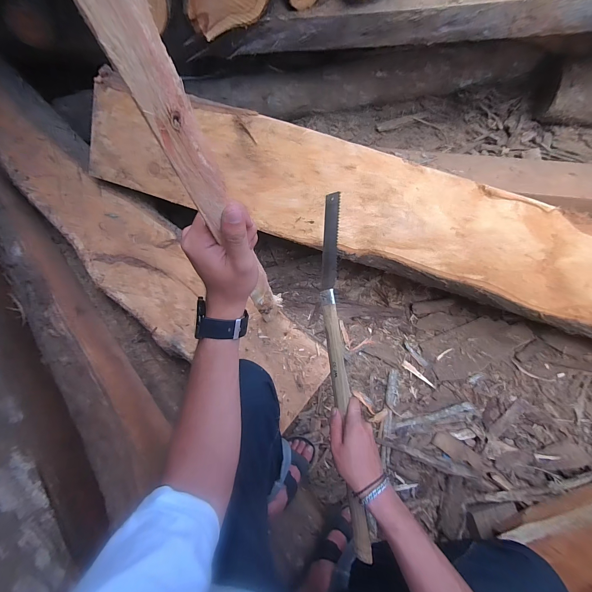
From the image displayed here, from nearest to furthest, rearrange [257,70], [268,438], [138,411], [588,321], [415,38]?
[268,438], [138,411], [588,321], [415,38], [257,70]

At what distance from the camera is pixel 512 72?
1.15 m

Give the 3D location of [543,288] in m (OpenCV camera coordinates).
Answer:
(0.640, -0.020, 0.745)

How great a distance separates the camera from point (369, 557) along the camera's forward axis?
447 mm

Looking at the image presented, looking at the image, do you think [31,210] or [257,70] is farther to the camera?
[257,70]

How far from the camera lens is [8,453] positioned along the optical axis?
582mm

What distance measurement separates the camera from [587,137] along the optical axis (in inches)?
46.44

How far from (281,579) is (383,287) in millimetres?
846

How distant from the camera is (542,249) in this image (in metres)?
0.72

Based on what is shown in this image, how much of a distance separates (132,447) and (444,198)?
90.9 centimetres

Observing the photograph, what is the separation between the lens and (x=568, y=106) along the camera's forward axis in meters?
1.08

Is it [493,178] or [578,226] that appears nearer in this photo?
[578,226]

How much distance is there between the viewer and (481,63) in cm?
113.8

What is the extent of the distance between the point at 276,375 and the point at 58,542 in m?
0.52

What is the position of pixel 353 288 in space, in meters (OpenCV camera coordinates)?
(0.206, -0.025, 1.026)

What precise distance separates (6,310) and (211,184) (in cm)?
95.4

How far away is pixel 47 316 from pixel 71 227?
0.950ft

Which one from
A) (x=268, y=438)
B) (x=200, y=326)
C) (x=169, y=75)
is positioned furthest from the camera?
(x=268, y=438)

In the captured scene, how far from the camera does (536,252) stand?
2.376 feet

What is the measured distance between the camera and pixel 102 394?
2.112 feet

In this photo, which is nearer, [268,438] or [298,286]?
[268,438]

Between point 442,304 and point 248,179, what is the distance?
2.563 feet

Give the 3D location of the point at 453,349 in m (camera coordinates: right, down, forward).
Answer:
(0.515, 0.177, 0.946)
